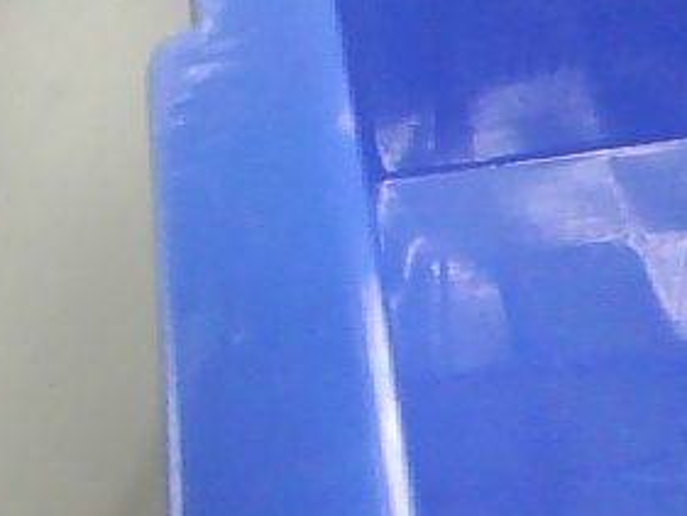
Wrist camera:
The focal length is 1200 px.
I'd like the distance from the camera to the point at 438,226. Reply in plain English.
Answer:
The range from the camera to the point at 438,226 is 321 mm.
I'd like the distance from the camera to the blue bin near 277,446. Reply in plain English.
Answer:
The range from the camera to the blue bin near 277,446 is 119 mm.
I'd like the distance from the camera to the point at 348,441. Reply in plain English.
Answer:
The range from the camera to the point at 348,441 is 120 mm.
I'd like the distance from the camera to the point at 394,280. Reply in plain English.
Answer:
The range from the camera to the point at 394,280 is 311 mm.
